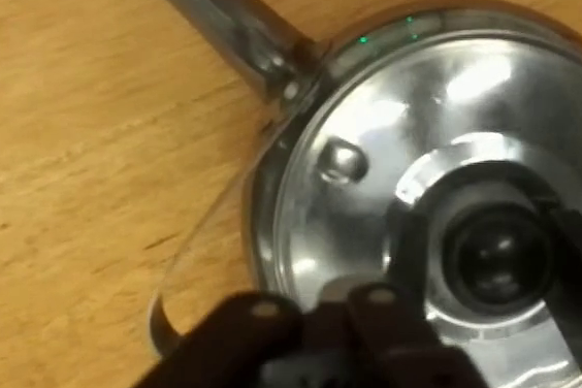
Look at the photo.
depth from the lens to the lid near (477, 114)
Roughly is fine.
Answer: 7 inches
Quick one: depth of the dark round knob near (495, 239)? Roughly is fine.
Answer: 6 inches
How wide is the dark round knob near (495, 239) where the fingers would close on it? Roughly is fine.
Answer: 1 inch
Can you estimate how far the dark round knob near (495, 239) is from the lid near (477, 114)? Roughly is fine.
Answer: 1 inch
